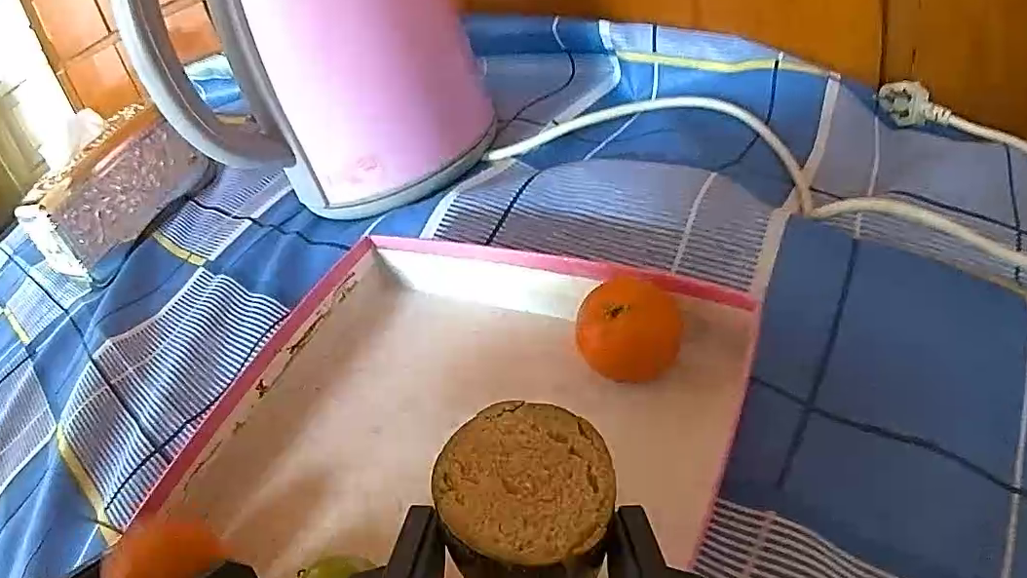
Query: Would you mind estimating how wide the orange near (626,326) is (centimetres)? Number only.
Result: 3.7
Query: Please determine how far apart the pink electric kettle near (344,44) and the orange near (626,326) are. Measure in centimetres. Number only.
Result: 21.3
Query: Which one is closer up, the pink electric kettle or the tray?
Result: tray
